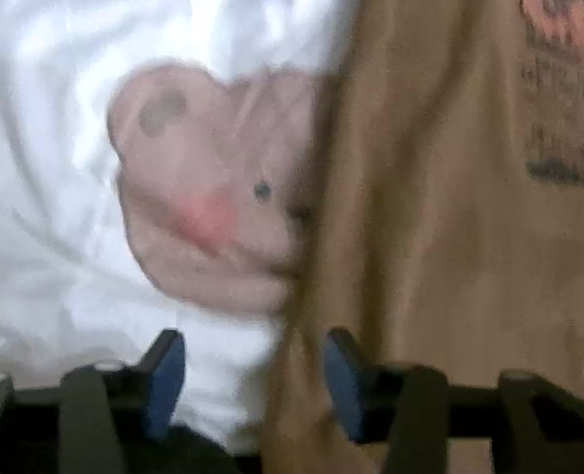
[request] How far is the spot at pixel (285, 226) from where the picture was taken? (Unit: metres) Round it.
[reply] 0.31 metres or so.
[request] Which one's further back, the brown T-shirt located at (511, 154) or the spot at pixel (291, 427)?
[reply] The brown T-shirt located at (511, 154) sits farther back.
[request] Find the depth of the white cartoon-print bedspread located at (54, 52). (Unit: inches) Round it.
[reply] 12 inches or so.
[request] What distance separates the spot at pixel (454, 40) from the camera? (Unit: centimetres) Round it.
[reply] 36 centimetres from the camera.
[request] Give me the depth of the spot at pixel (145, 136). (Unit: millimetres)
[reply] It's roughly 310 millimetres from the lens.
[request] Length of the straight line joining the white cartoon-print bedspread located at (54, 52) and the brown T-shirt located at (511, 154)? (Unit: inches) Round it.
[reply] 12 inches
